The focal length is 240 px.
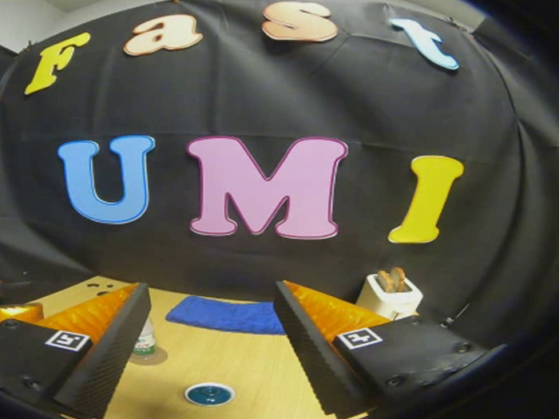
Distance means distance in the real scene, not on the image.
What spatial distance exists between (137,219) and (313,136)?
0.531 m

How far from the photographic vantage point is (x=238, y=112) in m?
0.520

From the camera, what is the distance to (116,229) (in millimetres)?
598

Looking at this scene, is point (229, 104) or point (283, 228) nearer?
point (229, 104)

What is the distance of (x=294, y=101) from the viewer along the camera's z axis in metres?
0.523

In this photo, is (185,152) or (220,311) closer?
(185,152)

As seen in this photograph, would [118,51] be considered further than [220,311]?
No

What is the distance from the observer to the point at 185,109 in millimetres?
510

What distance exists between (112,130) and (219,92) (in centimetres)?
31.6

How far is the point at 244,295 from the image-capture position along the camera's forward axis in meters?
0.688

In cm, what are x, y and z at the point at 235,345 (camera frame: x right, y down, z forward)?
(-8.6, 41.5, 54.5)

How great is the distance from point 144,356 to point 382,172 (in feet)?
2.593

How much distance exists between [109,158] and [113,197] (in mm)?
132

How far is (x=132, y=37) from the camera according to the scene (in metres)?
0.422

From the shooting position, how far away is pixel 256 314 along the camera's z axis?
0.700 metres

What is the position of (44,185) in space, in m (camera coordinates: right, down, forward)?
(-0.783, -0.096, 0.519)

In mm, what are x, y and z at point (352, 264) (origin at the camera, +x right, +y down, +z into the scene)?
(220, 174, 654)

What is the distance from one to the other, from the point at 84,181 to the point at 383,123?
0.871 metres

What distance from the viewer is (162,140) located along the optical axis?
1.730 ft

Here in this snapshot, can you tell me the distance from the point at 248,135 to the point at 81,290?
870 millimetres

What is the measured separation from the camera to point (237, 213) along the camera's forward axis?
1.964ft
